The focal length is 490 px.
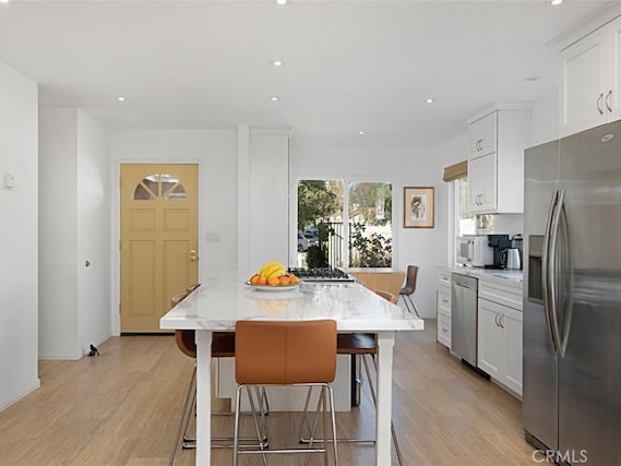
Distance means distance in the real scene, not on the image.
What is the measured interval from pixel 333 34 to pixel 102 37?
1.43 m

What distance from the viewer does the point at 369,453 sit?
2.82 metres

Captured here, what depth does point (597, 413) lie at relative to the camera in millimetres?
2340

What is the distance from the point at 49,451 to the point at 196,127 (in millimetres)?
3854

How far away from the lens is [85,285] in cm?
506

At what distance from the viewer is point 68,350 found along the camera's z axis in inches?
189

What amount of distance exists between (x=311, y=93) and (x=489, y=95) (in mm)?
1561

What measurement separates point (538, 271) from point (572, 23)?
1434 millimetres

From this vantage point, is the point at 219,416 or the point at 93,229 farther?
the point at 93,229

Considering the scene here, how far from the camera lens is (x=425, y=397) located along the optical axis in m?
3.82

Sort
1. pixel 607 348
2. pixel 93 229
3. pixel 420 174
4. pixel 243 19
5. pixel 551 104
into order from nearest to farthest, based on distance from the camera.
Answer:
1. pixel 607 348
2. pixel 243 19
3. pixel 551 104
4. pixel 93 229
5. pixel 420 174

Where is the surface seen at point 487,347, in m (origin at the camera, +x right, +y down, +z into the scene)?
(1.50, 0.97, 4.23)

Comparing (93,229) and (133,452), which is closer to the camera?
(133,452)

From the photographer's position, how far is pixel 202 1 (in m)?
2.57

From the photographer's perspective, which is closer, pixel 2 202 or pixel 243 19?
pixel 243 19

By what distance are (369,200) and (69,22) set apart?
4967 millimetres

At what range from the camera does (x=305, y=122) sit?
5473 mm

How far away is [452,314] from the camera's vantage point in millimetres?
5051

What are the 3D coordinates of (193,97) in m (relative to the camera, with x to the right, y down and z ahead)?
(-1.05, -1.22, 4.42)

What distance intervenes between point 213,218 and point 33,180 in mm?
2309

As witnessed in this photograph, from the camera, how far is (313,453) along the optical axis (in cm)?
282

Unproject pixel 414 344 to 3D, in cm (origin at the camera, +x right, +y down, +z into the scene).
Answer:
(117, 126, 562)

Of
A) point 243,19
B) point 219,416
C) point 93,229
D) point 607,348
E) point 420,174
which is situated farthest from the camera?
point 420,174
